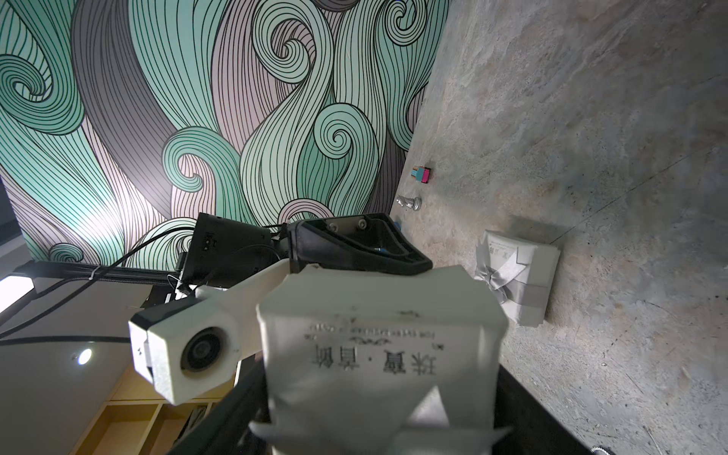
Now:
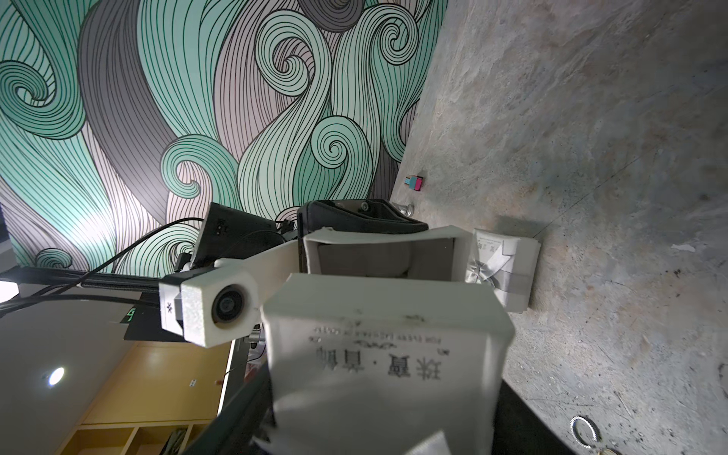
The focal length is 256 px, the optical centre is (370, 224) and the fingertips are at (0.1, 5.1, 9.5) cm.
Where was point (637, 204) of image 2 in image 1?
[682, 214]
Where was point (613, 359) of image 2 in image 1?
[644, 390]
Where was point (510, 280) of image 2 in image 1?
[525, 292]
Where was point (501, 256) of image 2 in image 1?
[515, 264]
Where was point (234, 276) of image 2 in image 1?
[209, 319]
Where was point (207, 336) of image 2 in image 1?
[176, 392]
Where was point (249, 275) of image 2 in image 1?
[227, 314]
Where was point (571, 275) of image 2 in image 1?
[595, 289]
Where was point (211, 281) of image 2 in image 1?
[179, 330]
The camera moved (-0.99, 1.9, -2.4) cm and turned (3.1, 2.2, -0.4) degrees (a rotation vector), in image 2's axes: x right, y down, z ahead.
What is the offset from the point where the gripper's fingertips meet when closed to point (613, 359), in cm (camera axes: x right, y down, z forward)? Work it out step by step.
Same point in image 1: (644, 390)
Lens distortion: small
Without the rotation = (644, 390) rotated by (-3.1, -2.2, 0.4) degrees = (632, 405)
Parallax in y = 405 - 359 = 46 px
Pixels from centre = 405 - 224 = 181 px
Depth = (focal length * move down - pixels from centre * move ahead) / parallax = (256 * 1.9 - 181 * (-2.4)) / 46 = (486.4 - (-434.4)) / 46 = 920.8 / 46 = 20.0 cm
Right of the camera ≈ 19.1 cm
Down from the camera ≈ 9.9 cm
Offset = (right, down, depth) - fingertips = (19.1, 9.9, 20.0) - (0.1, 5.1, 9.5) = (19.0, 4.8, 10.5) cm
Between the fingers? no
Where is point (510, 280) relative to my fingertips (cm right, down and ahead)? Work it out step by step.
Same point in image 1: (525, 292)
Lens distortion: small
Without the rotation = (525, 292) rotated by (-3.1, -2.2, 0.4) degrees = (514, 306)
Parallax in y = 306 - 280 = 26 px
Pixels from centre = 306 - 224 = 82 px
Depth = (focal length * move down - pixels from centre * move ahead) / parallax = (256 * 1.9 - 82 * (-2.4)) / 26 = (486.4 - (-196.8)) / 26 = 683.2 / 26 = 26.3 cm
Right of the camera ≈ 14.4 cm
Down from the camera ≈ 5.4 cm
Offset = (right, down, depth) - fingertips = (14.4, 5.4, 26.3) - (0.1, 5.1, 9.5) = (14.3, 0.3, 16.8) cm
Between the fingers? no
